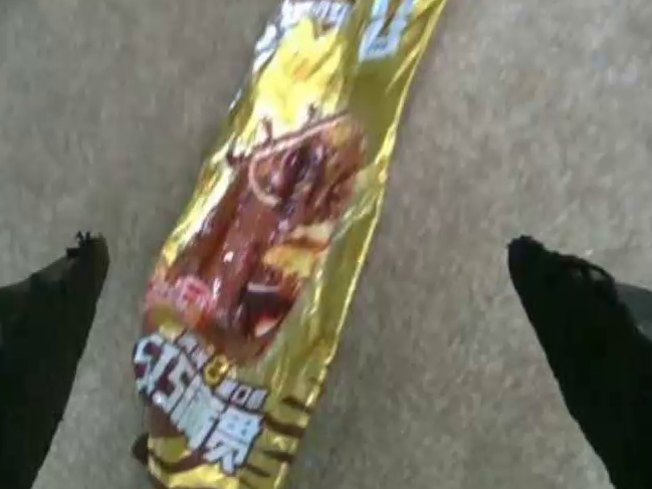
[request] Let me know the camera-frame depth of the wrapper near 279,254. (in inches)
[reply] Depth: 7.2 inches.
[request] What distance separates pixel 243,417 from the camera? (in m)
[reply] It's about 0.164 metres away.
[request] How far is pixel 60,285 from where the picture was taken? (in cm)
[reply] Looks like 9.3 centimetres.
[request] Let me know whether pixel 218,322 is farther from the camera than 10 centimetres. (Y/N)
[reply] Y.
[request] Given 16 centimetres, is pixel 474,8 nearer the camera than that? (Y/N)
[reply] N.
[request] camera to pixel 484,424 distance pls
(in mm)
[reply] It's roughly 187 millimetres from the lens.
